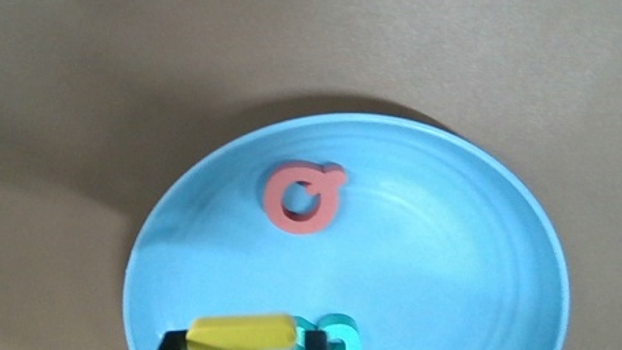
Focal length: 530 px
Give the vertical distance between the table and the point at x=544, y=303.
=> 20 millimetres
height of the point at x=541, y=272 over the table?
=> 18 millimetres
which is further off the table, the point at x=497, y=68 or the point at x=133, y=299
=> The point at x=133, y=299
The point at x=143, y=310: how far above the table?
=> 19 millimetres
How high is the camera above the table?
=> 223 millimetres
